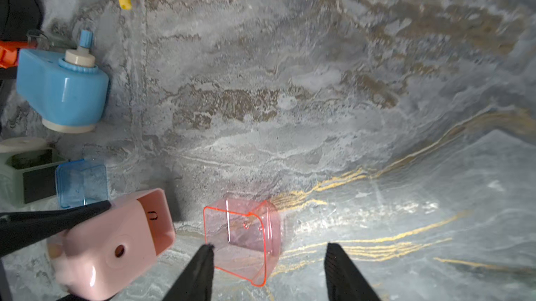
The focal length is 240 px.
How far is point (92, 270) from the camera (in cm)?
16.2
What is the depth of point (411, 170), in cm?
16.5
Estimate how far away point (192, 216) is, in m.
0.250
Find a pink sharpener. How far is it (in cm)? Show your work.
Pixel: (106, 252)
Edges: (98, 215), (135, 278)
Span in the image = √((135 - 98)² + (278 - 215)²) = 73 px
Physical span ≈ 5.3 cm
Distance = focal length × physical span / span in the image = 240 × 5.3 / 73 = 17.4 cm
